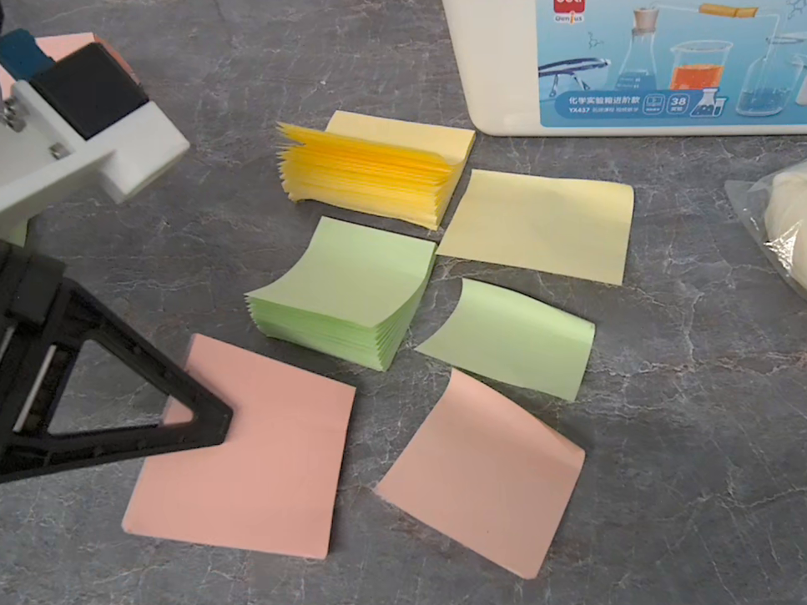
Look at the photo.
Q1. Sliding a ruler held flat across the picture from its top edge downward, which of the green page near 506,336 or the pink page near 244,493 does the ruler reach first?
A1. The green page.

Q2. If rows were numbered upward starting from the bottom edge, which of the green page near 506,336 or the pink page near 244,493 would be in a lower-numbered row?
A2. The pink page.

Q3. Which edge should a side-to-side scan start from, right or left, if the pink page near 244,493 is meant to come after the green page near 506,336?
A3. Right.

